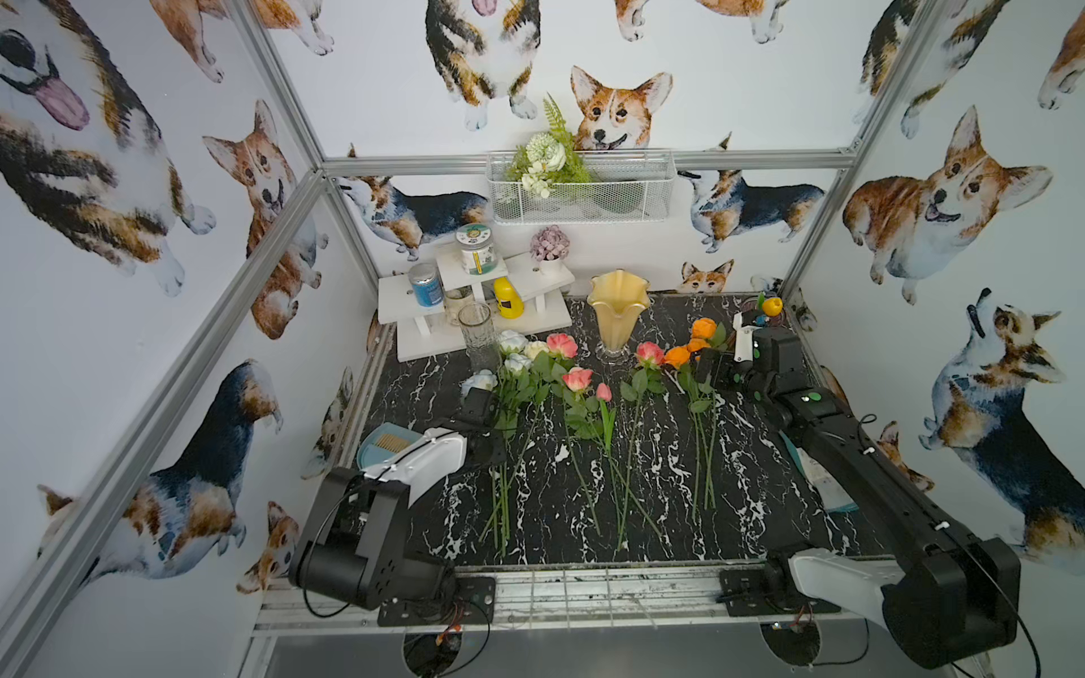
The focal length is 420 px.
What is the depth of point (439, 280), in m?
0.963
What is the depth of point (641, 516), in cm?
84.7
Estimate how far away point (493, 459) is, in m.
0.832
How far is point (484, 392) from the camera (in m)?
0.751
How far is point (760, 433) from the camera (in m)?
0.964
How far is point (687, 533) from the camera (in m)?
0.830
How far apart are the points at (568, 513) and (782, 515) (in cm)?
43.1
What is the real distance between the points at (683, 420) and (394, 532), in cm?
70.3
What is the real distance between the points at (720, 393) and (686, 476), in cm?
23.9
